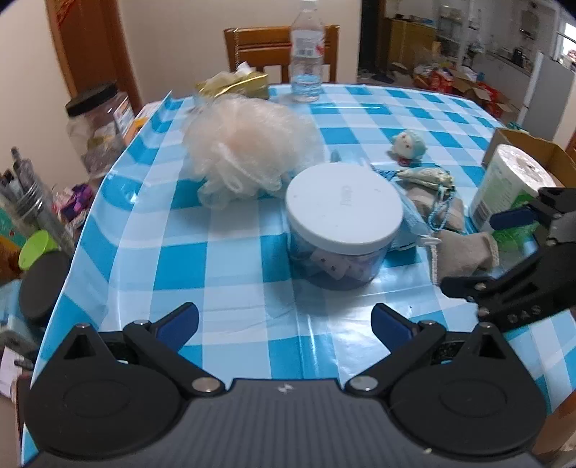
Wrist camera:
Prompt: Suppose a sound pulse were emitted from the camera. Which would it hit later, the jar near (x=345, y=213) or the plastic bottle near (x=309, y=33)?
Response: the plastic bottle

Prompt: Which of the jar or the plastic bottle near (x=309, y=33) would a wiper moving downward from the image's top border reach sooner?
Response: the plastic bottle

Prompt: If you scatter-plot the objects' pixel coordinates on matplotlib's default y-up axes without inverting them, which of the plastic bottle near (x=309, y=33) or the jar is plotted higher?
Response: the jar

